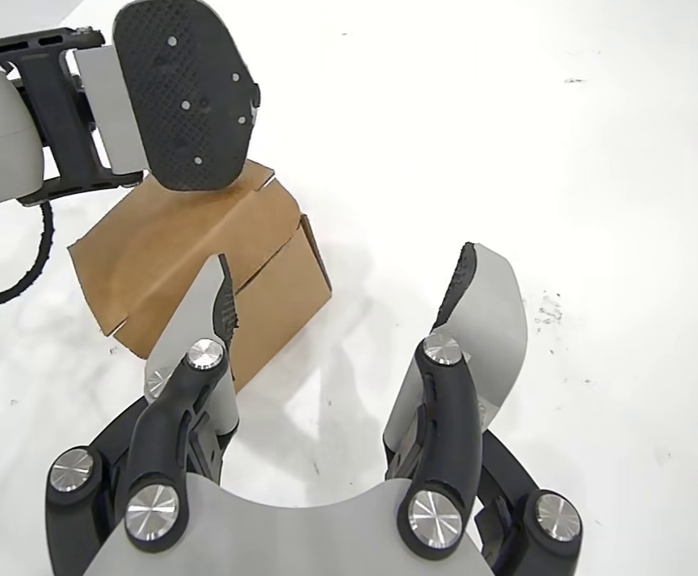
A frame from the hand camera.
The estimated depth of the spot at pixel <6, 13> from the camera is 174.0 cm.
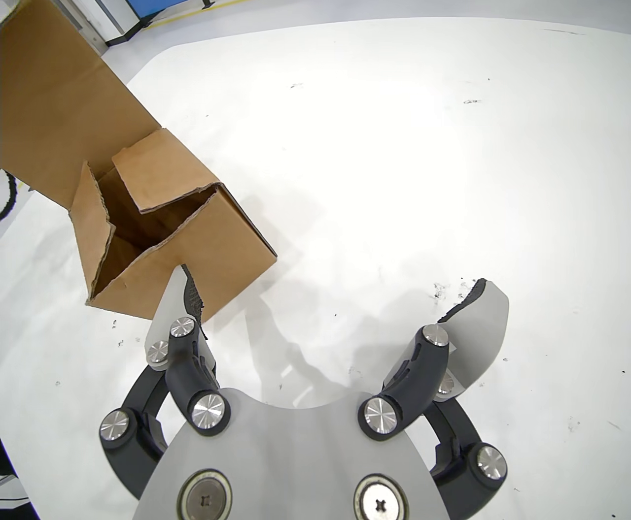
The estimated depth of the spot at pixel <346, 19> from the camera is 145.8 cm.
